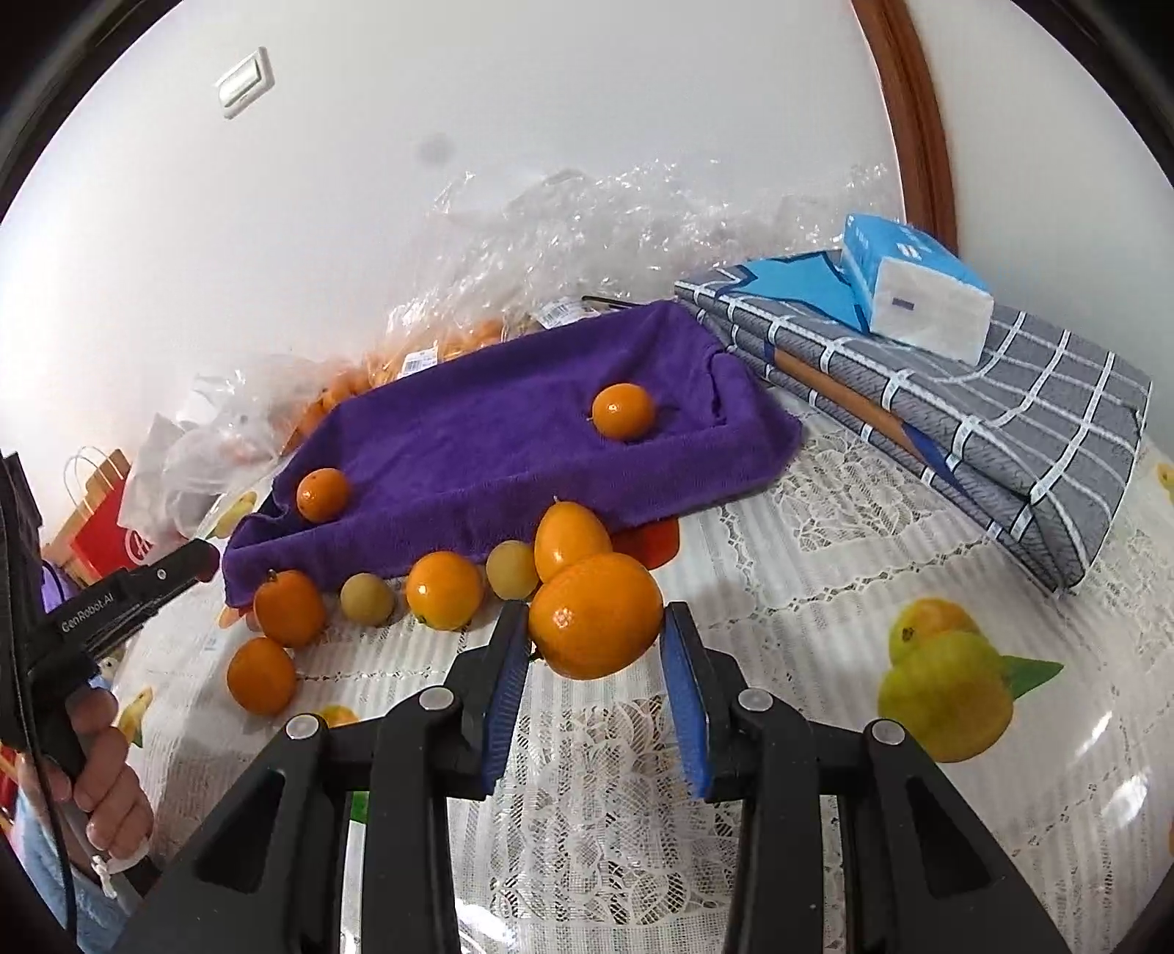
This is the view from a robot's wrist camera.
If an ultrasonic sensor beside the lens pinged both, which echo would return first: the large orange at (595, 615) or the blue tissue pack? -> the large orange
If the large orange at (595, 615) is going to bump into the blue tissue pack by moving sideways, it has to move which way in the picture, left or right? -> right
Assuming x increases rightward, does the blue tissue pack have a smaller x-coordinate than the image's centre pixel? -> no
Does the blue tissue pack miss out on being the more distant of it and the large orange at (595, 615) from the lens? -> no
